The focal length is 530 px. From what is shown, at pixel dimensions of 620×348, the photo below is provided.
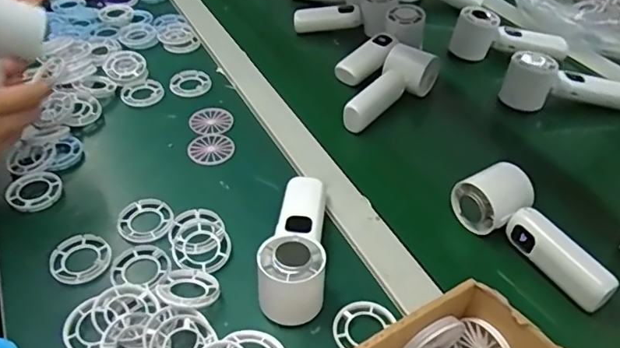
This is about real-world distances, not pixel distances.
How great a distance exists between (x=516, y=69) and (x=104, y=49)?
0.547 metres

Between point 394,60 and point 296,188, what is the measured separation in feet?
0.821

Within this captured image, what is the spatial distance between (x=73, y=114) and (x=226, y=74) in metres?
0.207

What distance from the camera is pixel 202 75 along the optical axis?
0.705m

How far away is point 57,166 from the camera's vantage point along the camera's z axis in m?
0.559

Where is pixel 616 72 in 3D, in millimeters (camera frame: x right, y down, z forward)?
(428, -141, 750)

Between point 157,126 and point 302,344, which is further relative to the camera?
point 157,126

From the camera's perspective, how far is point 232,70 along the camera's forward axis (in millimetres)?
743

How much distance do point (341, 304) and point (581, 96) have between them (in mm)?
421

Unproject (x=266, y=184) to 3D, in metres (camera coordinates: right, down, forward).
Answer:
(-0.046, 0.011, 0.558)

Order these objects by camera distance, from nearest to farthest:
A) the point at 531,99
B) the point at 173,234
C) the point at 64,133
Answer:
1. the point at 173,234
2. the point at 64,133
3. the point at 531,99

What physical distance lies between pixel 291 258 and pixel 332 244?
0.268 feet

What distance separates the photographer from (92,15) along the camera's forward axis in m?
0.809

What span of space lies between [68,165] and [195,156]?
0.135m

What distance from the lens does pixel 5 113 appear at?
477 mm

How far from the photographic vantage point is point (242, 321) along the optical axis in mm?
434

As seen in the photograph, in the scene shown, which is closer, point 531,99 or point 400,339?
point 400,339

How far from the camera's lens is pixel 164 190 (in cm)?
56.2

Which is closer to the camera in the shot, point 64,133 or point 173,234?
point 173,234

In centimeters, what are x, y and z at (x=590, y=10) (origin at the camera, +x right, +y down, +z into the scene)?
(42.9, -25.1, 82.4)

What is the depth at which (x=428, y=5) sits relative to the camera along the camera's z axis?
900 mm

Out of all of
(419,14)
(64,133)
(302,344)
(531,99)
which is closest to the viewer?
(302,344)

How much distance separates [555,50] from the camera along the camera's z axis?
0.751 meters
